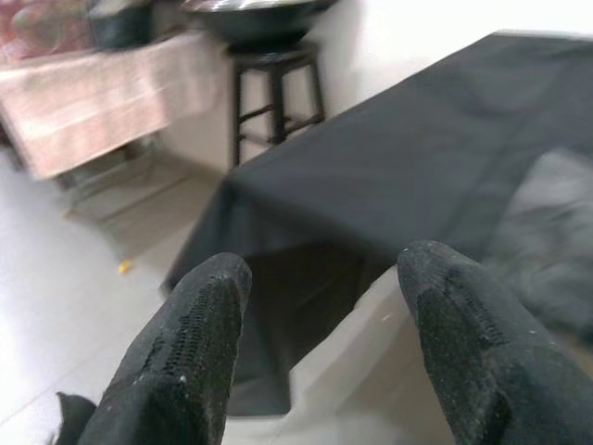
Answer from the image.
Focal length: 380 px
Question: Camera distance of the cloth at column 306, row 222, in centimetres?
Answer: Maybe 29.7 centimetres.

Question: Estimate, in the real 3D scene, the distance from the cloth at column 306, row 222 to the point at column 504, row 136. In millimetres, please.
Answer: It's about 234 millimetres.

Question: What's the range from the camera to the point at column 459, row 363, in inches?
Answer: Around 2.6 inches.

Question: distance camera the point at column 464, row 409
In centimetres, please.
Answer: It's roughly 6.3 centimetres from the lens.

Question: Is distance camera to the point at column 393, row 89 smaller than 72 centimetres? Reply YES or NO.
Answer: YES

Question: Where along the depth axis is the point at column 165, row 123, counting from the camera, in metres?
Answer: About 1.034 metres.

